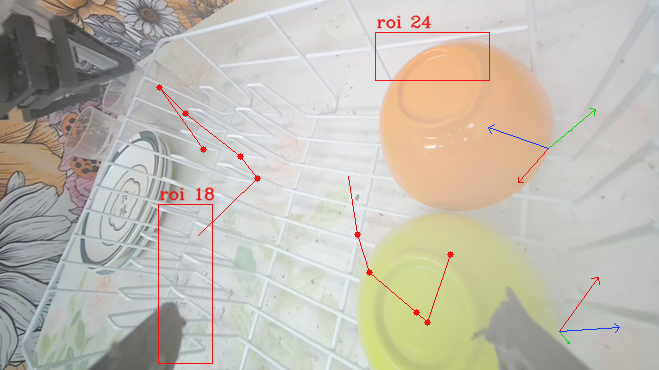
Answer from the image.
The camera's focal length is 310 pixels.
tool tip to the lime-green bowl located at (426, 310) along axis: 3.9 cm
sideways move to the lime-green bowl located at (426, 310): 4.5 cm right
